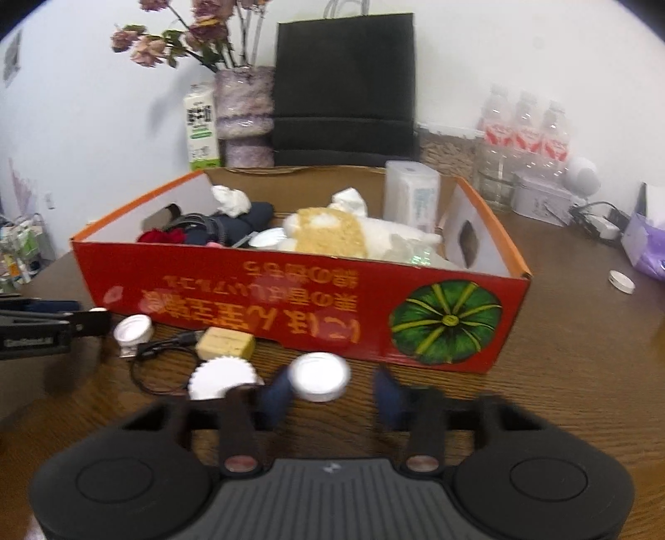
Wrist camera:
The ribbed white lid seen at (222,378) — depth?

Roughly 154 millimetres.

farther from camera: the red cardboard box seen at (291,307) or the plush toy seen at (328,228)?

The plush toy.

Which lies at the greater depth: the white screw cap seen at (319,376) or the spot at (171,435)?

The white screw cap seen at (319,376).

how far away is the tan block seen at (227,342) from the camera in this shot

Roughly 186 millimetres.

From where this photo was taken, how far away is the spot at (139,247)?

Roughly 169 millimetres.

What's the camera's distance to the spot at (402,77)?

Roughly 398 millimetres.

